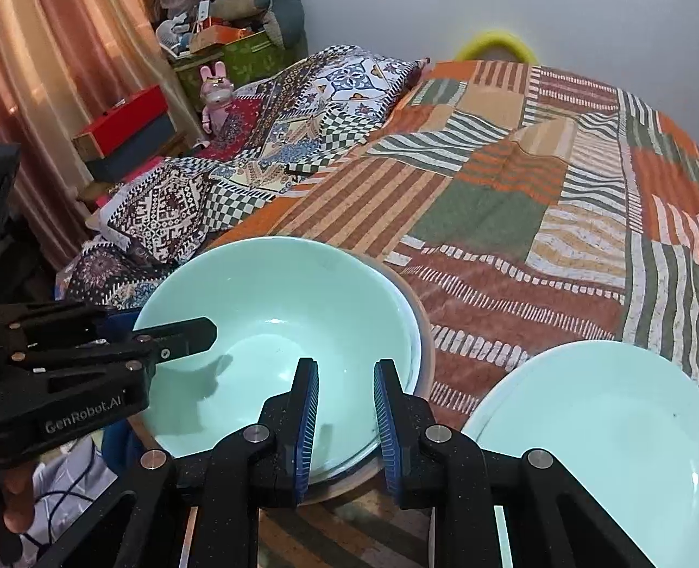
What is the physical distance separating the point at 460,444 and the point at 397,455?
0.052ft

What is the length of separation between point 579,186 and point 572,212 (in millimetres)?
65

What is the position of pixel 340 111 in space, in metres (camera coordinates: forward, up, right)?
(0.587, 0.332, -0.016)

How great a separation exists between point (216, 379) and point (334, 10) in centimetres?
165.0

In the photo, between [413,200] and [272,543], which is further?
[413,200]

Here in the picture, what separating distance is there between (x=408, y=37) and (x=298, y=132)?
39.67 inches

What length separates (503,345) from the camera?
0.626 feet

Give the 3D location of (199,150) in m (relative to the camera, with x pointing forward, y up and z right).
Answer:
(0.805, 0.369, -0.410)

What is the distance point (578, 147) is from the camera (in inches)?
14.33

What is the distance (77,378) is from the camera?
8.3 centimetres

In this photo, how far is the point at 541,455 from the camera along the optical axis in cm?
6.5

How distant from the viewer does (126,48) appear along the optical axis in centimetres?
99.8

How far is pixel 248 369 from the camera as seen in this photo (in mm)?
180

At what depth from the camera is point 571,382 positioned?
5.83 inches

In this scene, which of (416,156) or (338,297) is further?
(416,156)

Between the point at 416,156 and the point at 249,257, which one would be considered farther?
the point at 416,156

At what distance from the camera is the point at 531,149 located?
36.0cm

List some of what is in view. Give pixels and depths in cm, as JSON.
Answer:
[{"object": "pink toy rabbit", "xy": [215, 87], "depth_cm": 76.0}, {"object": "white bowl", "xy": [412, 338], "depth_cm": 15.7}, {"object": "mint green bowl", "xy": [270, 353], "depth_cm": 18.7}]
